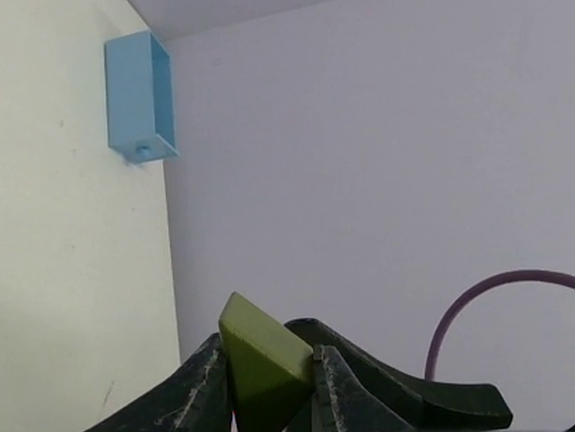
Which way must the camera pan, left or right, for the tray seen at (139, 95) to arrive at the middle of the frame?
left
With col = int(2 * x / width), which index would the tray seen at (139, 95) get, column 0 or column 1?
column 0
